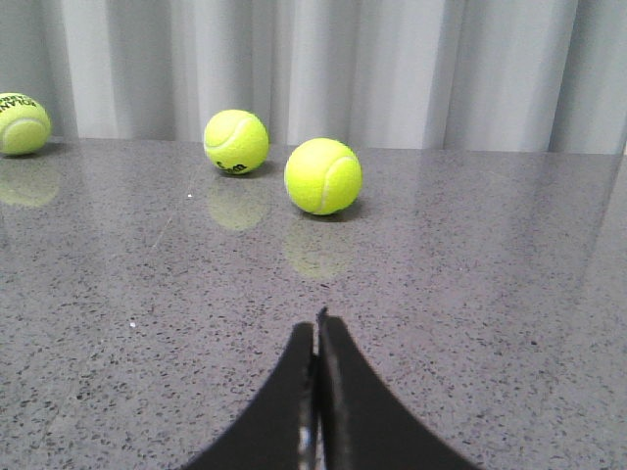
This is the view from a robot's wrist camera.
Find the distance between the point at (126, 401) and the camera. Report lengths in mm.
221
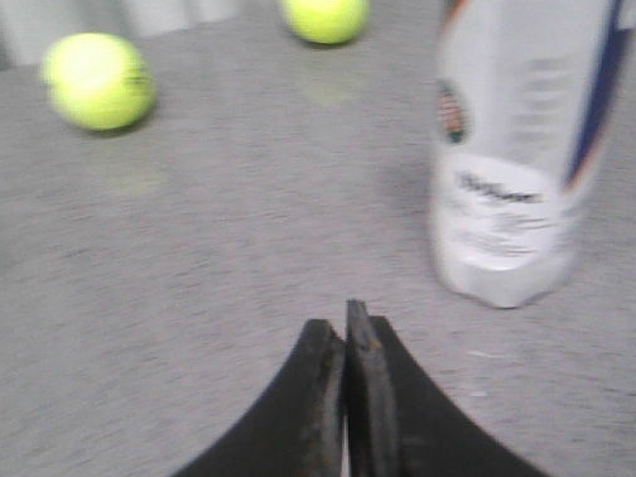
Find the distance between the point at (379, 173) and the camera. Report lengths in mm.
417
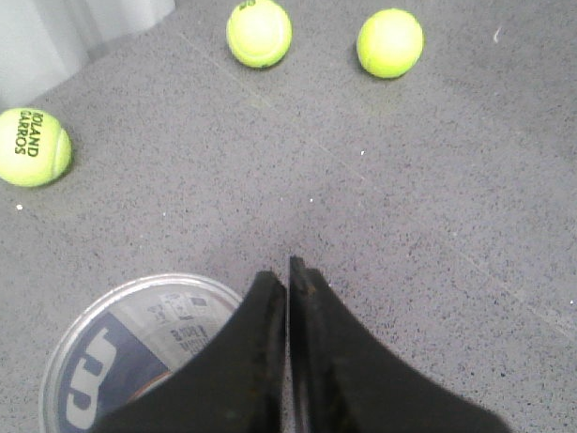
Find the distance between the point at (284, 250) and the camera. Report lengths in mm.
407
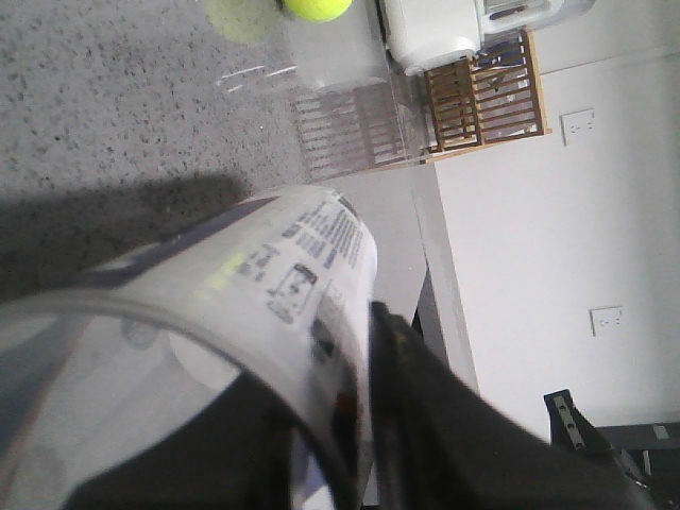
Find the distance between the point at (68, 329) and the camera. Report lengths in mm.
147
